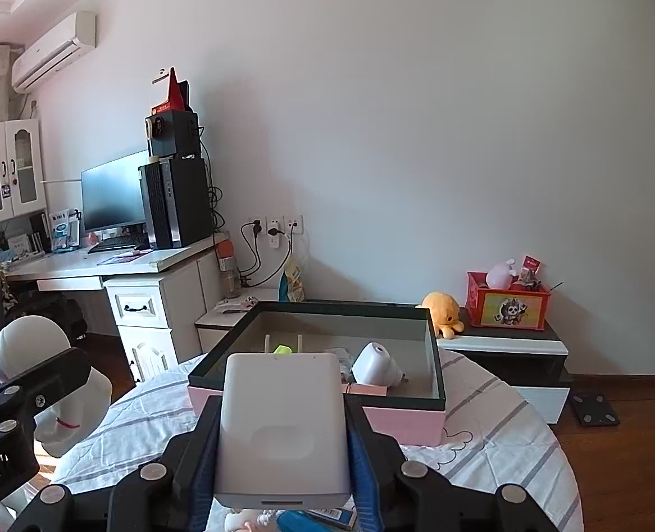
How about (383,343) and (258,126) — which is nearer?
(383,343)

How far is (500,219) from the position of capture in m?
1.35

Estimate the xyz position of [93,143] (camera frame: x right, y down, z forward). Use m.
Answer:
(-1.343, -0.800, 1.638)

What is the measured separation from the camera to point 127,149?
1.61 meters

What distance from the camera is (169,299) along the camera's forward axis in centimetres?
117.1

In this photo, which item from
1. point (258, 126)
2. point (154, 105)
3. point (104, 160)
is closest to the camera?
point (154, 105)

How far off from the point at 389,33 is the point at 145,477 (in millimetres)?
1631

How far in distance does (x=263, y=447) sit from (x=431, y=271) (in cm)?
145.7

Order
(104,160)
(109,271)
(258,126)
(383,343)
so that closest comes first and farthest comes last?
1. (383,343)
2. (109,271)
3. (258,126)
4. (104,160)

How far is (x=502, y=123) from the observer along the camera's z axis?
1.25 meters

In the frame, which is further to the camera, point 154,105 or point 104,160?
point 104,160

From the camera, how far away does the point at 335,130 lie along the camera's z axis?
140.1 centimetres

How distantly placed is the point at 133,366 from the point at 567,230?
2004 millimetres

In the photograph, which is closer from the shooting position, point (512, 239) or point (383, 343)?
point (383, 343)

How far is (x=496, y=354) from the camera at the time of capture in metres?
1.10

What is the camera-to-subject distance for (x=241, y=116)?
4.771 feet

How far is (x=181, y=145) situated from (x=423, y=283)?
3.888ft

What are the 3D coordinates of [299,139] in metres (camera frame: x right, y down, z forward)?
(-0.106, -0.553, 1.438)

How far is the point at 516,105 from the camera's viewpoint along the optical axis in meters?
1.22

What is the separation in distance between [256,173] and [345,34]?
774 mm

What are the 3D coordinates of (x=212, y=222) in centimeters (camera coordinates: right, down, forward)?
(-52.1, -20.9, 152.4)

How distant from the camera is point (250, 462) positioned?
0.263 feet

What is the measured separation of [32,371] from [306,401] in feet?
0.36
